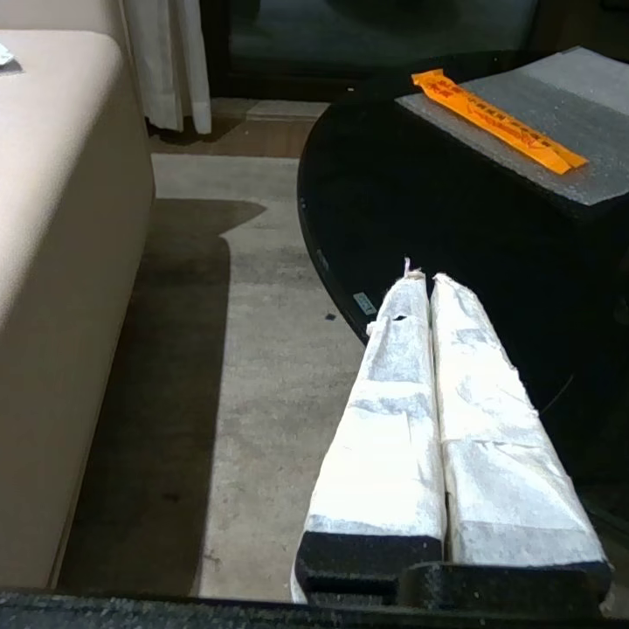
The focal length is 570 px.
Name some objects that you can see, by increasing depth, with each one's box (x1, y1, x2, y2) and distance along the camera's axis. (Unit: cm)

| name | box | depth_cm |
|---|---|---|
| orange packet | [412, 69, 587, 174] | 65.4 |
| white curtain | [124, 0, 211, 135] | 126.8 |

